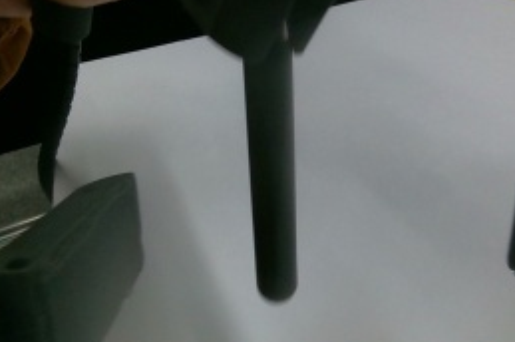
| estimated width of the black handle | 0.011 metres. |
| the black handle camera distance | 0.108 metres. |
